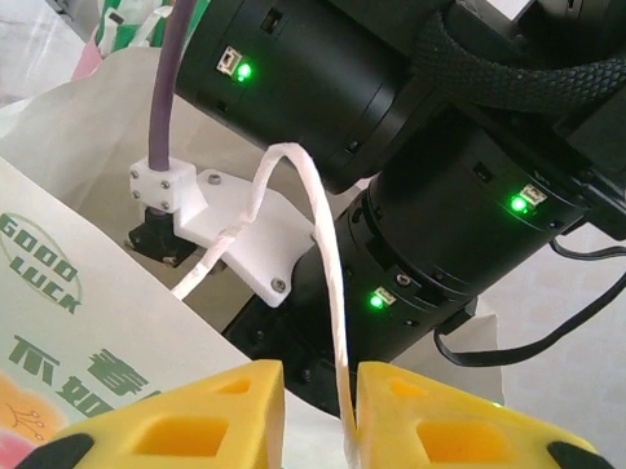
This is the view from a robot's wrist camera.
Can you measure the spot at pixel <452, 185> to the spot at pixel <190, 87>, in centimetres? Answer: around 7.8 centimetres
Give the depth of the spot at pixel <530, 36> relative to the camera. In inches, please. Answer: around 5.5 inches
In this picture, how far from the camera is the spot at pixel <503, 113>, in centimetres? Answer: around 13.5 centimetres
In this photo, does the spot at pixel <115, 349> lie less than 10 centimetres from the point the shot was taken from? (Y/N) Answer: N
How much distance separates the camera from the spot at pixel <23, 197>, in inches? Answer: around 5.5 inches
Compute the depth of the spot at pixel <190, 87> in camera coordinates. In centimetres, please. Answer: around 13.7 centimetres
